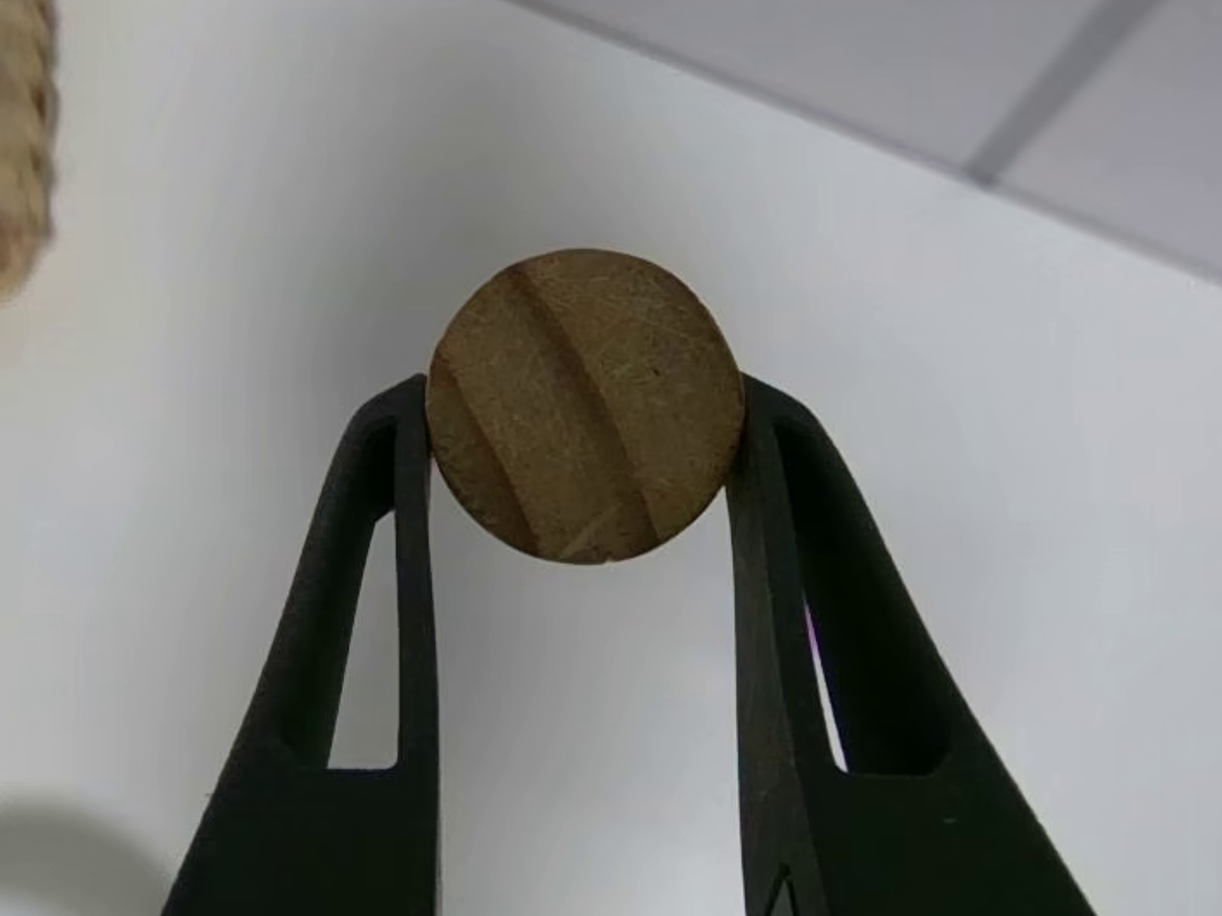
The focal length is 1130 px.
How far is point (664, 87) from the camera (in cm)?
33.0
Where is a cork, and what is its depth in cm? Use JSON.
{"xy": [585, 405], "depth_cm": 11.6}
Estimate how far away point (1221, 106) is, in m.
0.250
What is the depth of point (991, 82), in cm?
27.8
